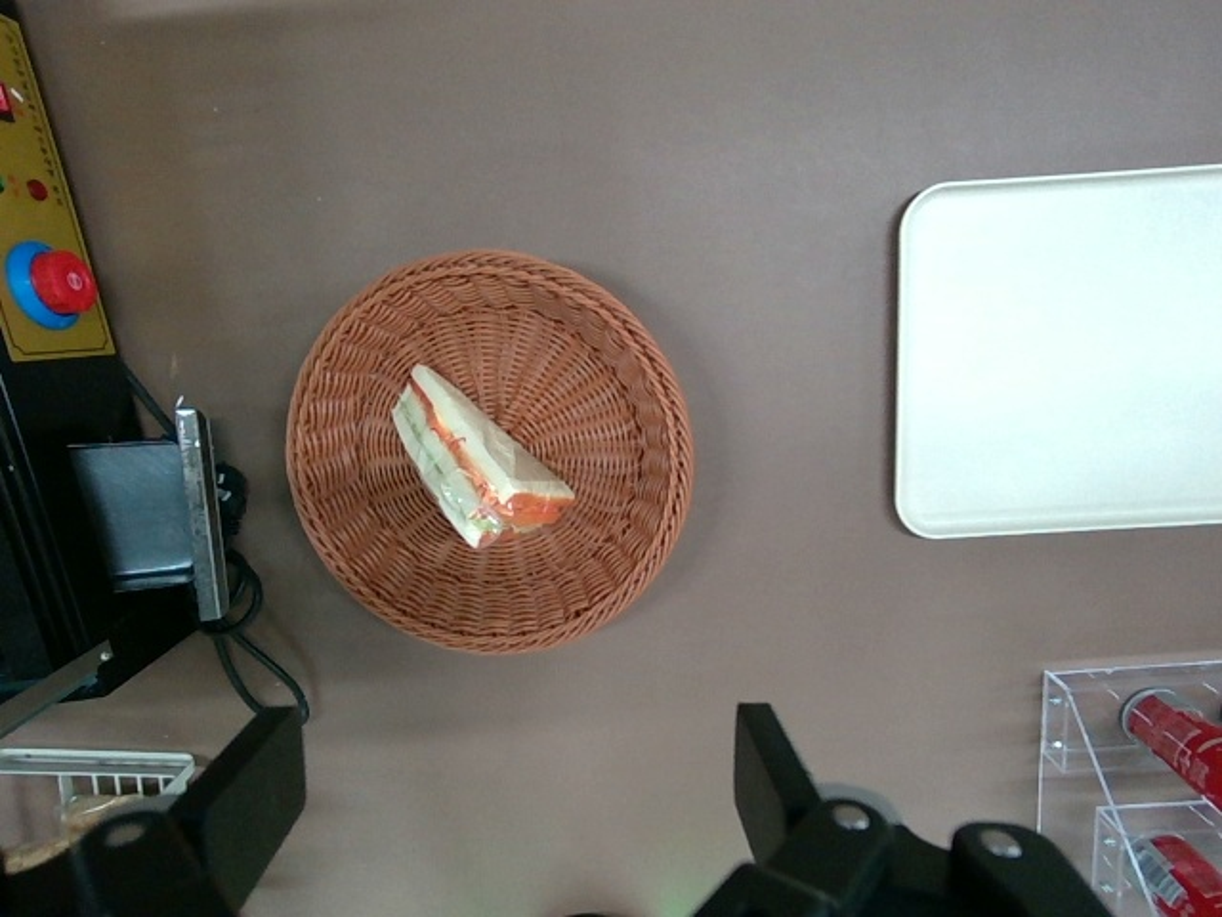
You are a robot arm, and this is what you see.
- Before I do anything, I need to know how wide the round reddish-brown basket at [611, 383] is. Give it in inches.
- My estimate is 11.4 inches.
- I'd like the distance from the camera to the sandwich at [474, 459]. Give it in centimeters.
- The camera is 47.6 centimeters from the sandwich at [474, 459].
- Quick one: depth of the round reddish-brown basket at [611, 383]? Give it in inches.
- Approximately 21.9 inches.
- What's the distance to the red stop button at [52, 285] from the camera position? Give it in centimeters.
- I'd estimate 48.8 centimeters.
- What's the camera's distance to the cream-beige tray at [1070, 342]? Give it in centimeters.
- Looks like 55.2 centimeters.
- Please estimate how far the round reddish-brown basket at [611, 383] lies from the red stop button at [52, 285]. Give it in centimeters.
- Approximately 38.1 centimeters.
